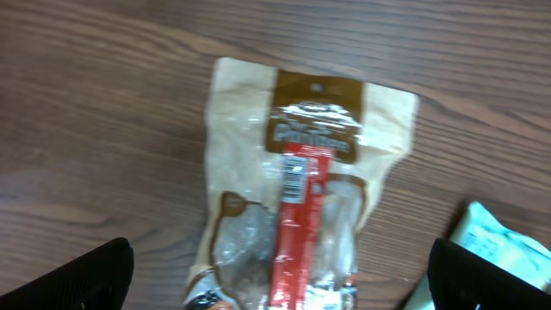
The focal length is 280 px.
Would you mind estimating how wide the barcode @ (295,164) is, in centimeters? 1.6 centimeters wide.
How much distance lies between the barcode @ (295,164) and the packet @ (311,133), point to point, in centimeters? Roughly 2.5 centimeters in a straight line.
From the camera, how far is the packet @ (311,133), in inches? 7.9 inches.
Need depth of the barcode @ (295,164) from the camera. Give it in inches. It's about 7.7 inches away.
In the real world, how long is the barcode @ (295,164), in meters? 0.032 meters end to end.
